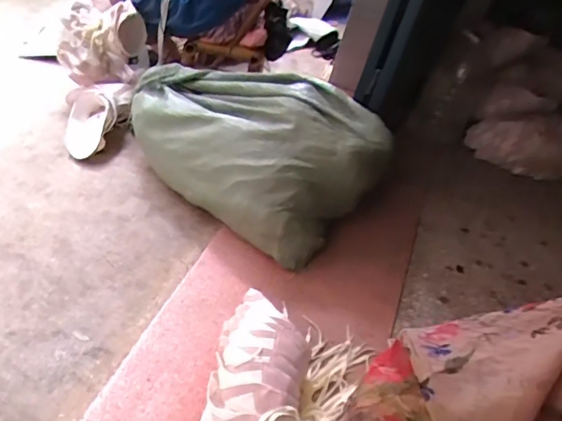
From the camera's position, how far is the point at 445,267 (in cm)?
141.4

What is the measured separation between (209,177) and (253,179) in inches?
5.02

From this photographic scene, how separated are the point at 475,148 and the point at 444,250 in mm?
667

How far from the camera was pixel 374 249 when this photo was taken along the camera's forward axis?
1438 mm

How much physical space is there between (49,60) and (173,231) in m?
1.126

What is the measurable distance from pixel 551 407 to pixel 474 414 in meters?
0.038

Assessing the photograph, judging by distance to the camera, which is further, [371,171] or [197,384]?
[371,171]

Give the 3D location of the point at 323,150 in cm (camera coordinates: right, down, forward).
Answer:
(10.4, -14.8, 119.3)

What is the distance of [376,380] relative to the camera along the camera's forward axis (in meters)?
0.356

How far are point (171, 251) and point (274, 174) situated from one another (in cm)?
34.6

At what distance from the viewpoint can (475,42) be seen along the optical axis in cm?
186.0

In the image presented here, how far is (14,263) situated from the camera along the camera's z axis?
1121mm

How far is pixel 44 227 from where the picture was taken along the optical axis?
48.31 inches

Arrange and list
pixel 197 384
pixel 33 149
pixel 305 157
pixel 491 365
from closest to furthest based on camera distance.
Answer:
pixel 491 365, pixel 197 384, pixel 305 157, pixel 33 149

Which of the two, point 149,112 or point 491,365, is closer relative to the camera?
point 491,365

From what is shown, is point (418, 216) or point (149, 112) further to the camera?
point (418, 216)

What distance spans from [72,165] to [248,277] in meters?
0.700

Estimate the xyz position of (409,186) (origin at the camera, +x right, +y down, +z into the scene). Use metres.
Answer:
(0.389, -0.073, 1.497)

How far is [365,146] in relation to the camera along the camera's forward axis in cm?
122.9

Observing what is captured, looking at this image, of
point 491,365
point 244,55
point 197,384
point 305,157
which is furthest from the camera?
point 244,55

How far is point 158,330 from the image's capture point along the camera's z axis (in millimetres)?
1047

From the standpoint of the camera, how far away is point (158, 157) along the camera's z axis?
1.340m

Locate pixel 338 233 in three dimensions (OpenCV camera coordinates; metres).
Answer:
(0.154, 0.064, 1.321)
